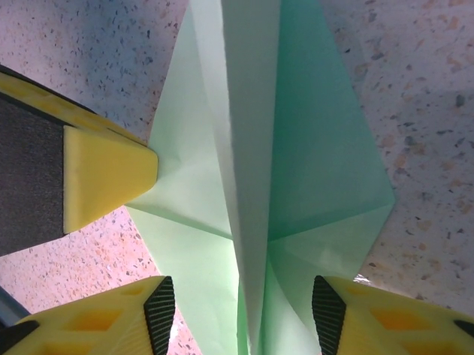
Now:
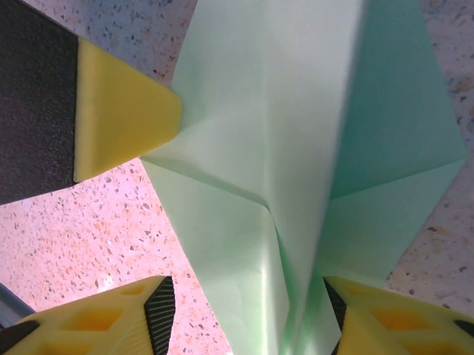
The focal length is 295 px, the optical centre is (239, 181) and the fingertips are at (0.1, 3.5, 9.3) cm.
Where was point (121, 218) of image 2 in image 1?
[118, 246]
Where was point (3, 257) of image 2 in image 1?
[19, 277]
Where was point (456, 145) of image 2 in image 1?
[385, 192]
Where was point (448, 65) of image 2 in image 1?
[374, 124]
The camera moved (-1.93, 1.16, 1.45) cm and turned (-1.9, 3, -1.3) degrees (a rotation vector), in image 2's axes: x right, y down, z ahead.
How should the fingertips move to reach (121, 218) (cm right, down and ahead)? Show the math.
Same point in image 1: (118, 246)
Lens distortion: small
Corrected for the turn = (118, 246) rotated by (1.9, -3, 1.3) degrees = (99, 234)
Parallax in x = 99 - 121 = -22 px
Pixels from centre = 99 - 239 = -140 px
Depth = (focal length * move right - pixels from centre * move ahead) / parallax = (295 * (-1.93) - (-140) * 1.45) / (-22) = (-569.35 - (-203)) / (-22) = -366.35 / (-22) = 16.7 cm
Right of the camera = (x - centre x) * depth / focal length = (121 - 239) * 16.7 / 295 = -6.7 cm
Down from the camera = (y - centre y) * depth / focal length = (218 - 181) * 16.7 / 295 = 2.1 cm
Offset = (right, down, depth) - fingertips = (-6.7, 2.1, 16.7) - (0.1, 3.5, 9.3) = (-6.8, -1.4, 7.4) cm
If I closed now, would that point be between the fingertips? no
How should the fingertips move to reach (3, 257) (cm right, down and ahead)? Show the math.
Same point in image 1: (19, 277)
Lens distortion: small
Corrected for the turn = (19, 277) rotated by (1.9, -3, 1.3) degrees = (-6, 265)
Parallax in x = -6 - 3 = -9 px, too small to triangulate
Depth by eye ≈ 25.3 cm
Right of the camera ≈ -20.5 cm
Down from the camera ≈ 6.6 cm
Offset = (right, down, depth) - fingertips = (-20.5, 6.6, 25.3) - (0.1, 3.5, 9.3) = (-20.6, 3.1, 16.0) cm
If I closed now, would that point be between the fingertips? no
